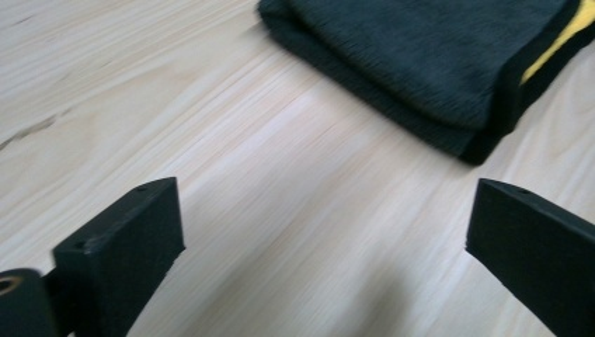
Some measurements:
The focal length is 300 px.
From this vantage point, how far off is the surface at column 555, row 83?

Around 18.1 cm.

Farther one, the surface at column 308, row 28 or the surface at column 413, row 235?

The surface at column 308, row 28, by depth.

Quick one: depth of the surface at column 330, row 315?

It's roughly 11.3 cm from the lens.

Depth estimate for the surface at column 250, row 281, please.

Its depth is about 11.7 cm.

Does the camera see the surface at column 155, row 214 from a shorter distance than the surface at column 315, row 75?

yes

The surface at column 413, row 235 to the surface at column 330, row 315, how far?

Roughly 4.9 cm in a straight line.

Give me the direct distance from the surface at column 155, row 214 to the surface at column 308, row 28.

Straight line: 13.9 cm.

